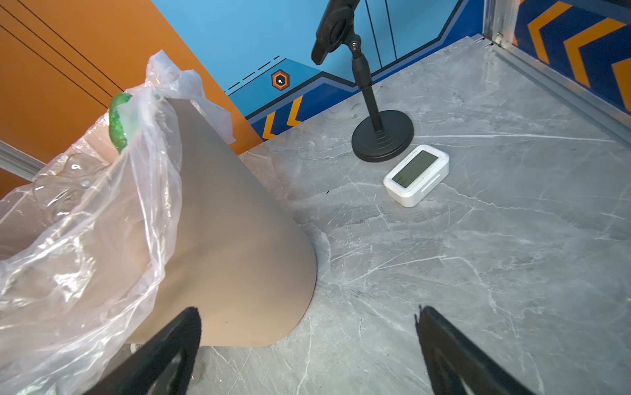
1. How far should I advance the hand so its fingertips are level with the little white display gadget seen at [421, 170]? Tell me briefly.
0.236 metres more.
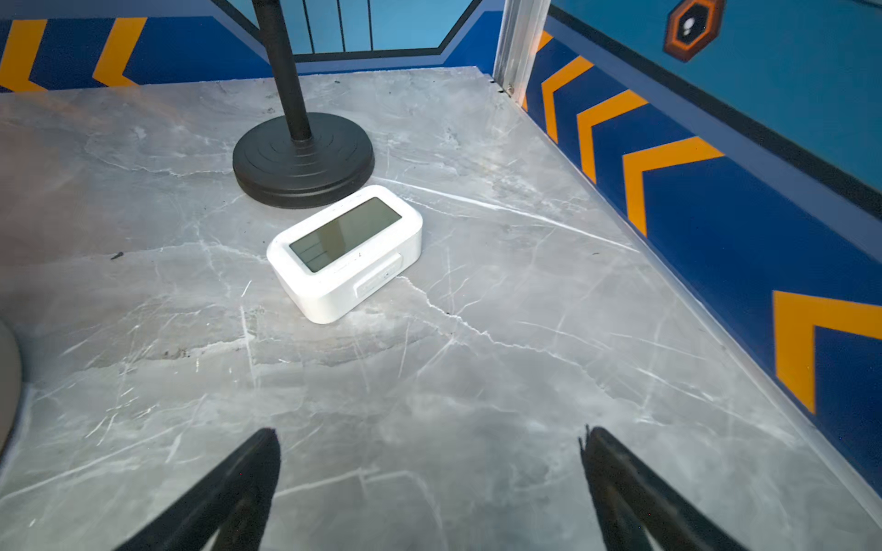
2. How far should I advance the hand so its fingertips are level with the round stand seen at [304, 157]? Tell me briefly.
0.199 metres more.
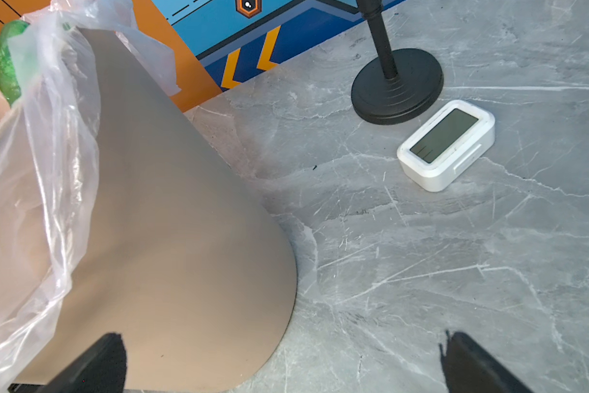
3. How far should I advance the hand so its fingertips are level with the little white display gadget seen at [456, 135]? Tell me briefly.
0.233 metres more.
